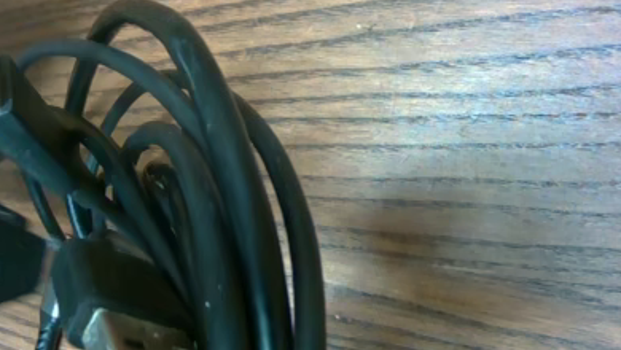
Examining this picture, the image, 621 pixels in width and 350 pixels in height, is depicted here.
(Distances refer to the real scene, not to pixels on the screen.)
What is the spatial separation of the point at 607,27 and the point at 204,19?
0.112m

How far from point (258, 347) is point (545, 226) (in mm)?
93

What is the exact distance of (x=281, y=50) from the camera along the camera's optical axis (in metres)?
0.157

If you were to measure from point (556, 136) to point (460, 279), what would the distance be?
0.043m

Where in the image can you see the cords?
(238, 287)

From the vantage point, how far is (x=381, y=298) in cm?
14.2

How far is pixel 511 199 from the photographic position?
0.135 meters

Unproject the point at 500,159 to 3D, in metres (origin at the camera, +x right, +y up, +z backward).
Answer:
(0.048, 0.004, -0.137)

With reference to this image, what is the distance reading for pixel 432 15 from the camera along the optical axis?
145mm

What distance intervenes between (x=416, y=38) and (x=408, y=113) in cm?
2.1

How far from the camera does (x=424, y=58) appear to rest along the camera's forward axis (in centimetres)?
14.5

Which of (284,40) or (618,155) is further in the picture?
(284,40)

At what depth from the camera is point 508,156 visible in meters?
0.137

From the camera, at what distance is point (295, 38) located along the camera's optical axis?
0.513ft

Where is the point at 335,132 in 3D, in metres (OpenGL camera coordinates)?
(0.007, 0.012, -0.150)

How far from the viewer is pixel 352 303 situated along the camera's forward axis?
144 millimetres

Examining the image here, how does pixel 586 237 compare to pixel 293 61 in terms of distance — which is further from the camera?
pixel 293 61
